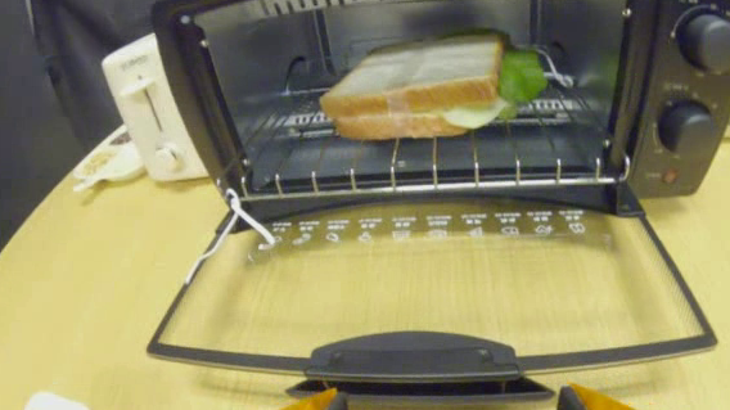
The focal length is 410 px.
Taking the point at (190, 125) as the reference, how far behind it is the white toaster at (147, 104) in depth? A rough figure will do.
The gap is 62 mm.
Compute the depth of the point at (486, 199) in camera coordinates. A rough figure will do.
Around 277 mm.
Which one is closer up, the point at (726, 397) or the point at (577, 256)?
Should be the point at (726, 397).
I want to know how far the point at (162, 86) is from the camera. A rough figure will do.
The point at (162, 86) sits about 289 mm away.
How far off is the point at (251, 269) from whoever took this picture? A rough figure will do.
It's about 252 mm away.
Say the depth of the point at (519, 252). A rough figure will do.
Depth: 229 mm.
